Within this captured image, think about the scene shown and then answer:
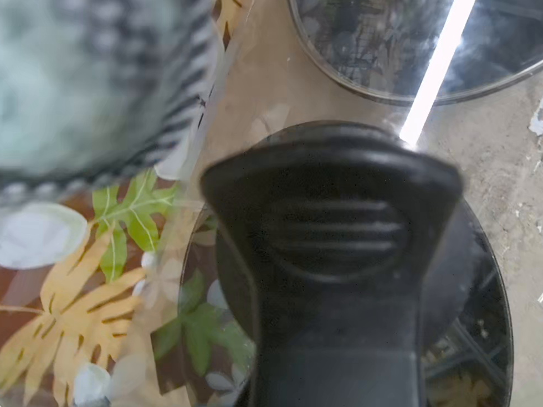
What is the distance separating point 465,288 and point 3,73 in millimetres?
81

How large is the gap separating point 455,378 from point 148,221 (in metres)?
0.471

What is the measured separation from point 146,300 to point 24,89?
1.961 feet

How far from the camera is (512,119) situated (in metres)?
0.294

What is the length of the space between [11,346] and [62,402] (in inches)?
5.17

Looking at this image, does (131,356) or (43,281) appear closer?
(43,281)

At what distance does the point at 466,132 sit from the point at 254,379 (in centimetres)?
32.1

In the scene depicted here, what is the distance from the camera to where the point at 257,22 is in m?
0.502

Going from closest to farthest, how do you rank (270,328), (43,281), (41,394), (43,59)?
(43,59), (270,328), (43,281), (41,394)

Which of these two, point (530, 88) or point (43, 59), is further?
point (530, 88)

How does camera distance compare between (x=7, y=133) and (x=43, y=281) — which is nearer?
(x=7, y=133)

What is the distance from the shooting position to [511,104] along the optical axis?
29.5 cm

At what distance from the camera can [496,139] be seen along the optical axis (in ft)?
0.988

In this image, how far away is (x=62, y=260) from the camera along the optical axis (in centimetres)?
52.9

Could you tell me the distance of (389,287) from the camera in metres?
0.063

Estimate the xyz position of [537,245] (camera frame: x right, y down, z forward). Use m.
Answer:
(0.219, 0.032, 0.277)

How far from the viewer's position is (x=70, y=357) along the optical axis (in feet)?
1.946

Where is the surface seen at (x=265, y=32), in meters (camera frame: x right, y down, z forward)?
(-0.005, -0.214, 0.491)

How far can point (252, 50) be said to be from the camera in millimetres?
504

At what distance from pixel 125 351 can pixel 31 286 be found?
0.577 ft

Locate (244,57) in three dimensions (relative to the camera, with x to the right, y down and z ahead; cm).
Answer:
(-3.4, -18.9, 51.2)

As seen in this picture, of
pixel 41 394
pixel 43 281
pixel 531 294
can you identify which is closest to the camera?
pixel 531 294

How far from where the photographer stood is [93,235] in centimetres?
54.3
